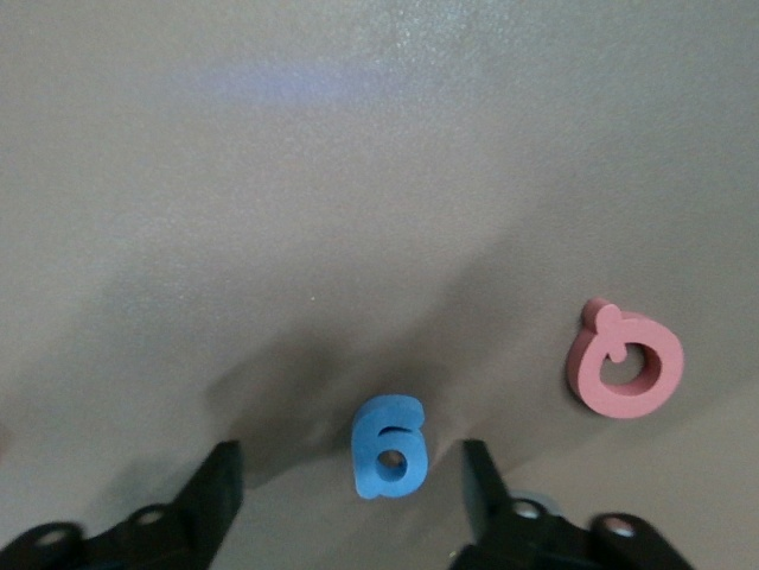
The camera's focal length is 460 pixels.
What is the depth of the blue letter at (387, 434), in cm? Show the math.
True size ≈ 3.4 cm
Opposite edges: (384, 396), (393, 498)
Apparent size = sqrt((393 - 384)^2 + (498 - 396)^2) = 102 px
Distance = focal length * true size / apparent size = 460 * 3.4 / 102 = 15.3 cm
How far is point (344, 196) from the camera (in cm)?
13.2
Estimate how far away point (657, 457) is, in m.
0.15
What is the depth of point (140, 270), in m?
0.14
